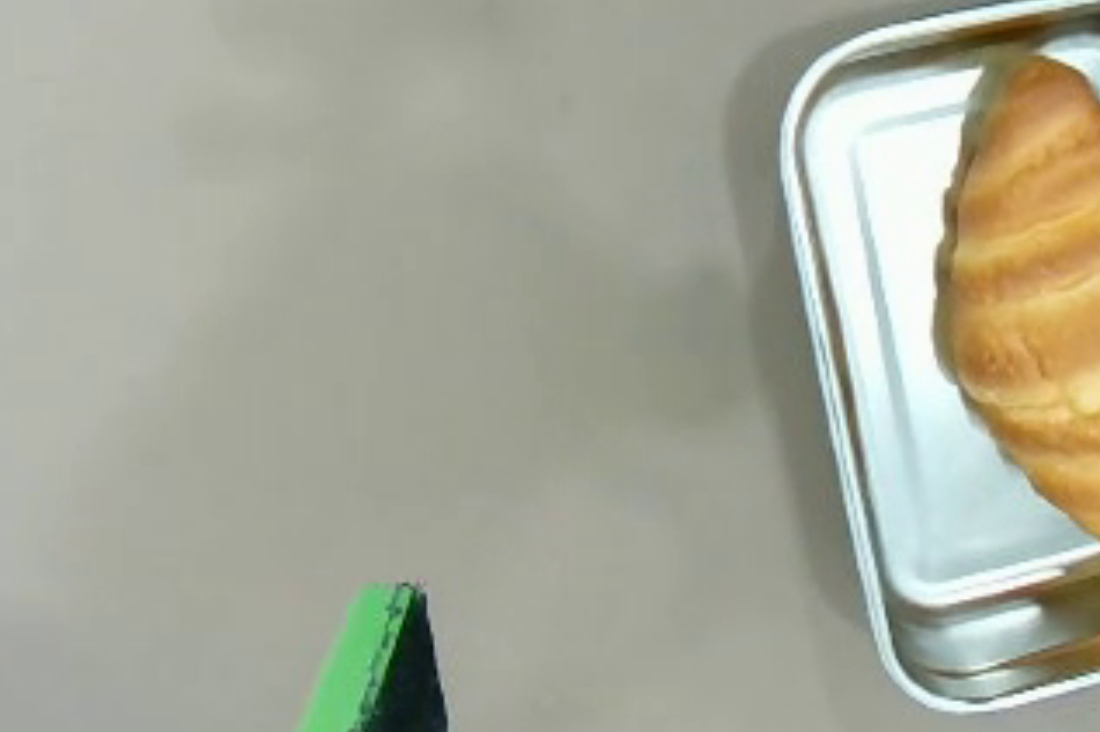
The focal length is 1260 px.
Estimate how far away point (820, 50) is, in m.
0.351
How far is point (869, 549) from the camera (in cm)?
32.8
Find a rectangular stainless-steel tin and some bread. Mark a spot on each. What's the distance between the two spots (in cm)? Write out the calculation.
Rectangular stainless-steel tin: pixel (994, 598), depth ≈ 37.7 cm
Bread: pixel (1077, 310), depth ≈ 32.0 cm
Difference across the image ≈ 9.2 cm
Depth difference = 37.7 - 32.0 = 5.7 cm
Total distance = √(difference across the image² + depth difference²) = √(9.2² + 5.7²) = 10.8 cm
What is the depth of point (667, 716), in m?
0.376
